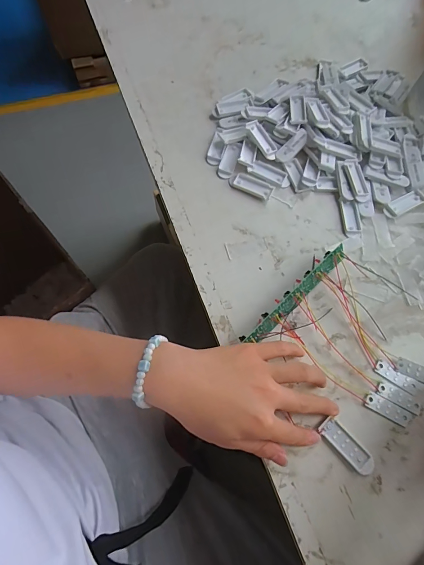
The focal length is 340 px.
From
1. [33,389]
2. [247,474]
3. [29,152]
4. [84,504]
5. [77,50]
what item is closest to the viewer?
[33,389]

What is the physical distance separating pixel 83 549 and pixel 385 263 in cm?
43.8

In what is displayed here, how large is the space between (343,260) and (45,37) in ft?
5.933

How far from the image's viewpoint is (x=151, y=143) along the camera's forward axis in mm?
454

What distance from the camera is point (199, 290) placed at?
381 mm

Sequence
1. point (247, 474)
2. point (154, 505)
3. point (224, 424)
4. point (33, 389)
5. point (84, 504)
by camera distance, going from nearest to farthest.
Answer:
point (224, 424) → point (33, 389) → point (84, 504) → point (154, 505) → point (247, 474)

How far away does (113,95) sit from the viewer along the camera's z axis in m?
1.586

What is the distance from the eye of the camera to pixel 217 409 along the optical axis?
0.275 m

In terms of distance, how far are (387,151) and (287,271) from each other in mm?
214

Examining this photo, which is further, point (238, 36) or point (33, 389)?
point (238, 36)

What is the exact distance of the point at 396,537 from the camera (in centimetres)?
30.4

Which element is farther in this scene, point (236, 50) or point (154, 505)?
point (236, 50)

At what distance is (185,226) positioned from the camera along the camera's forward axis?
1.354ft

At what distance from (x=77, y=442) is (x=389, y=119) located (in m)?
0.587

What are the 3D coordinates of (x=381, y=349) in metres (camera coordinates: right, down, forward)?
(0.183, 0.072, 0.366)

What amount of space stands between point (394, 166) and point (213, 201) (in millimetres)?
238

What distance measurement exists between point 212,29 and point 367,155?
12.76 inches

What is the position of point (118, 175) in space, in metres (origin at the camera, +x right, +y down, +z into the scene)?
(-0.510, -0.580, 1.823)

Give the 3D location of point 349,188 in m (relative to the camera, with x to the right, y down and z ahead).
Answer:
(0.174, -0.119, 0.428)

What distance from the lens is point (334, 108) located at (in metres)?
0.458

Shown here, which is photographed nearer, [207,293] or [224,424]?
[224,424]

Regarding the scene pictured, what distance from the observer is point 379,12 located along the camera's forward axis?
1.854 ft

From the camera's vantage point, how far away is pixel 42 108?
1.574 m
